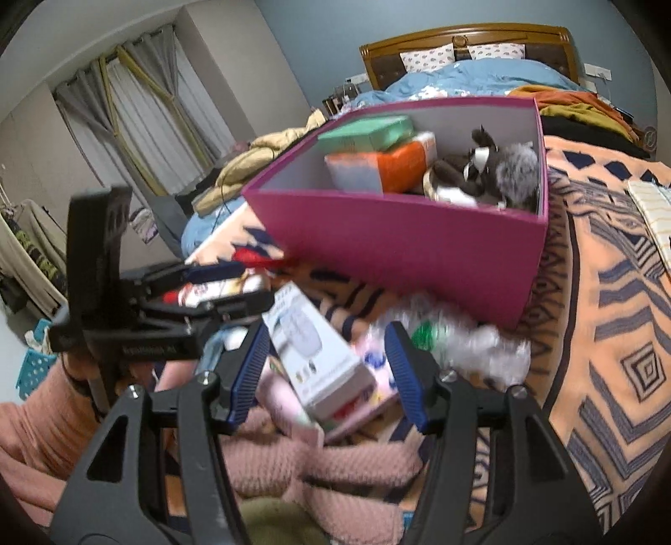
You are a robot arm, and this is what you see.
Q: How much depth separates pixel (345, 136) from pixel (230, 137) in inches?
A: 81.8 inches
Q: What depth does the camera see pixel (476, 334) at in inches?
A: 4.8 inches
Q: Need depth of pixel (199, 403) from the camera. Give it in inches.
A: 2.4 inches
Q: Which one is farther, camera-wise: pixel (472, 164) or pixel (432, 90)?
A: pixel (432, 90)
